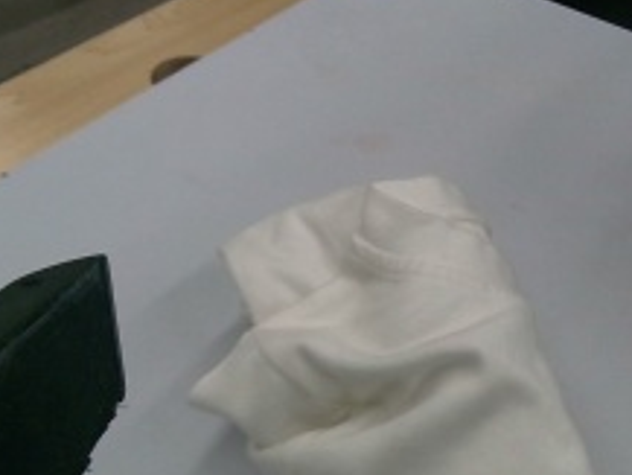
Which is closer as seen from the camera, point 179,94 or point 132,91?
point 179,94

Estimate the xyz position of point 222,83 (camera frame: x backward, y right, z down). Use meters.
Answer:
(-0.422, -0.060, -0.100)

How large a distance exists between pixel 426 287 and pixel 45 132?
0.309 m

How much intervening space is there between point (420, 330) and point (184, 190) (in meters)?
0.199

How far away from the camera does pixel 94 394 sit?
83 millimetres

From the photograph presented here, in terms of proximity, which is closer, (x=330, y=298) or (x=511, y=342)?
(x=511, y=342)

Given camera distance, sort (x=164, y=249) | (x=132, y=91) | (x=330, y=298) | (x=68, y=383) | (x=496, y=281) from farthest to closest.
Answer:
(x=132, y=91)
(x=164, y=249)
(x=330, y=298)
(x=496, y=281)
(x=68, y=383)

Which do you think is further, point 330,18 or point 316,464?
point 330,18

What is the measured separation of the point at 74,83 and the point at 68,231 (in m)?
0.164

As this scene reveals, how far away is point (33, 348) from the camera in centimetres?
7.2

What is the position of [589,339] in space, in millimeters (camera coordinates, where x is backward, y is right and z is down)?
(-291, 131, 49)

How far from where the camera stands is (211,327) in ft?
0.967

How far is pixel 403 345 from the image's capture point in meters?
0.192

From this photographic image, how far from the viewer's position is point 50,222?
0.337 meters

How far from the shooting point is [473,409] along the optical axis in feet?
0.586

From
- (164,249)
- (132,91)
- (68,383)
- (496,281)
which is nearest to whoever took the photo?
(68,383)

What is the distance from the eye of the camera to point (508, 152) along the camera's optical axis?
14.97 inches

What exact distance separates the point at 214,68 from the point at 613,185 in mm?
266

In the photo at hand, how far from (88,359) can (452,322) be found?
0.130m

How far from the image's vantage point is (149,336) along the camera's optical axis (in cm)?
29.1

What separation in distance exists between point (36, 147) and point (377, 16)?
10.10 inches

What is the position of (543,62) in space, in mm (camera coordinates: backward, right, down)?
(-446, 163, -125)

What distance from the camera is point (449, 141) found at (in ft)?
1.272
